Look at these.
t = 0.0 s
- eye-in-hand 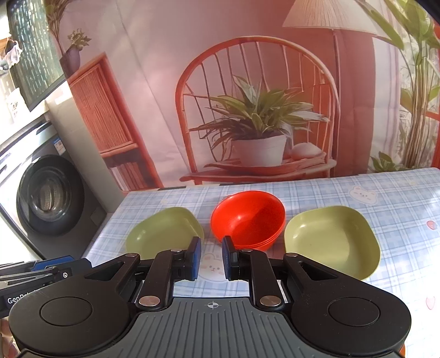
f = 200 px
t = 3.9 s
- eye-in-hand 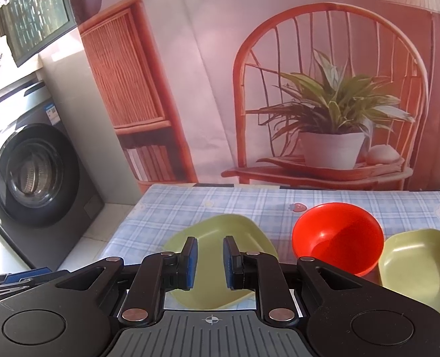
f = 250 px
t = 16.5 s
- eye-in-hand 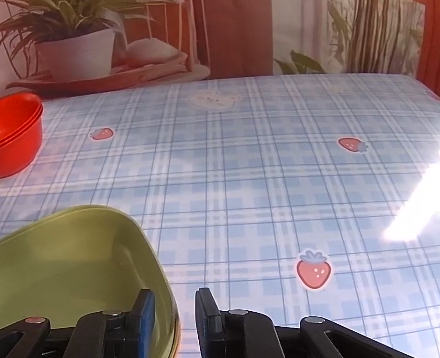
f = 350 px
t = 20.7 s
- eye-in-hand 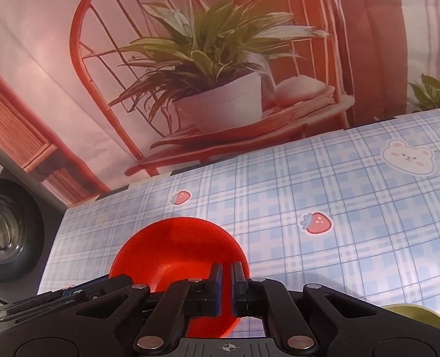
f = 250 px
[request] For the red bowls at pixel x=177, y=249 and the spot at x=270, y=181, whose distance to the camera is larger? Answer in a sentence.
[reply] I think the spot at x=270, y=181.
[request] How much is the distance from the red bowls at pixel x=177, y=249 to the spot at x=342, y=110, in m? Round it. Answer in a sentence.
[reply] My estimate is 0.38 m.
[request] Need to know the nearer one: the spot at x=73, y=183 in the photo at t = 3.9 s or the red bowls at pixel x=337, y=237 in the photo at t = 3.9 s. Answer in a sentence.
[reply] It's the red bowls at pixel x=337, y=237 in the photo at t = 3.9 s.
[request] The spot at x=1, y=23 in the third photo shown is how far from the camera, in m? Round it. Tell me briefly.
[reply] Close to 0.49 m.
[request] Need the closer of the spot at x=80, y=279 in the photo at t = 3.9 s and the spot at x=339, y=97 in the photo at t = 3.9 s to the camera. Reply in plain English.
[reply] The spot at x=80, y=279 in the photo at t = 3.9 s, it seems.
